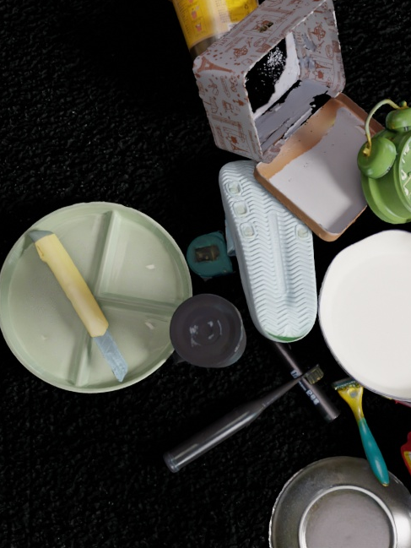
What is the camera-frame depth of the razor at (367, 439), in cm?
91.7
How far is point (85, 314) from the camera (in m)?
0.894
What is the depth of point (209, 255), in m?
0.941
